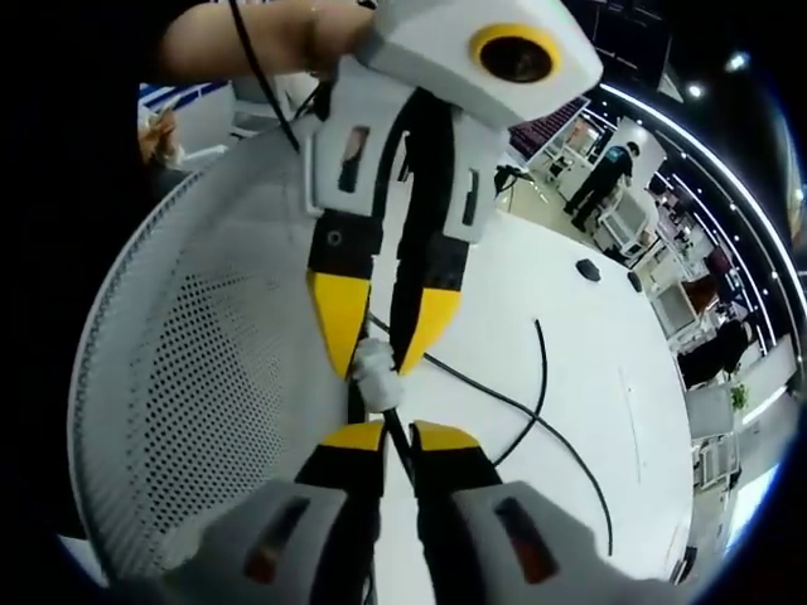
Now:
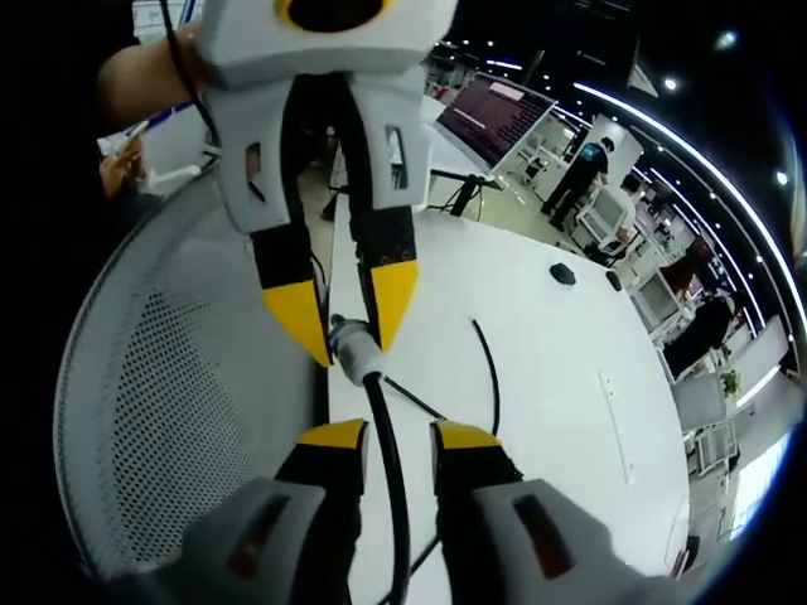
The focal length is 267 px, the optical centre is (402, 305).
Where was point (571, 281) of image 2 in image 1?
[596, 278]
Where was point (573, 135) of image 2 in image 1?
[597, 136]
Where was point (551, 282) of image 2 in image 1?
[578, 277]
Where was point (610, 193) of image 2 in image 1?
[633, 196]
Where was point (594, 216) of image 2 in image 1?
[616, 219]
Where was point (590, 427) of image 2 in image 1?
[610, 421]
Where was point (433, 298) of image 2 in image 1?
[469, 282]
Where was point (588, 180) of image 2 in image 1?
[612, 182]
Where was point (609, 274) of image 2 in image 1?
[631, 275]
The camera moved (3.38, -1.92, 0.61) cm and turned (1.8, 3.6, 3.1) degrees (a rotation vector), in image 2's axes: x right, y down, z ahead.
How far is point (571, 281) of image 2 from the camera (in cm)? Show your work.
Same point in image 1: (596, 278)
Lens distortion: too large to triangulate
Estimated depth ≈ 64.2 cm
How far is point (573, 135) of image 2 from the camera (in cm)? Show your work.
Same point in image 1: (597, 136)
Lens distortion: too large to triangulate
Estimated depth ≈ 414.2 cm
